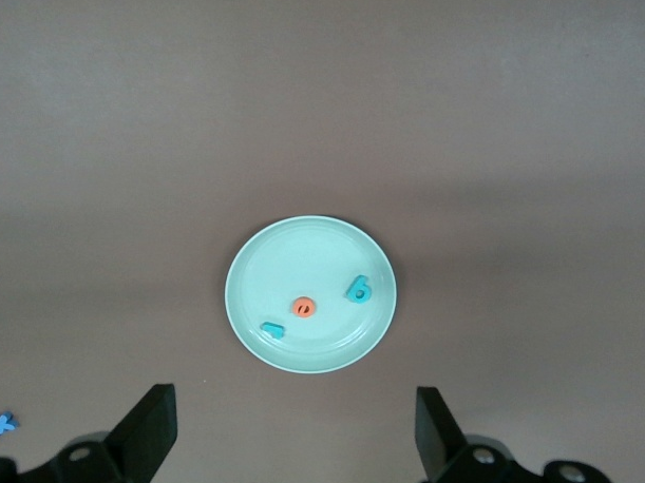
Q1. Need depth of the surface at (367, 366) from the camera. Round it.
A1. 53 cm.

Q2. Find the depth of the surface at (130, 188). Round it.
A2. 45 cm.

Q3. If I'm looking through this camera, how far away is the surface at (451, 90)? Round it.
A3. 44 cm.

Q4. So how far away from us is the surface at (344, 269) in this picture? Round it.
A4. 49 cm.

Q5. From the camera, how far is the surface at (544, 128)? Round it.
A5. 45 cm.

Q6. Depth estimate for the surface at (23, 346), please. Round it.
A6. 50 cm.

Q7. If I'm looking through this camera, how far away is the surface at (77, 433)? Round it.
A7. 54 cm.

